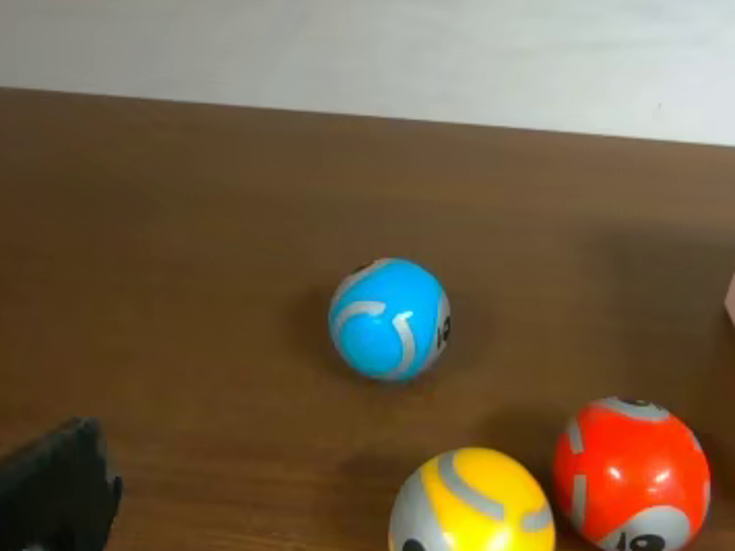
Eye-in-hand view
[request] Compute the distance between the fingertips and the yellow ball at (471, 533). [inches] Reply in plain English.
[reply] That's about 5.6in.
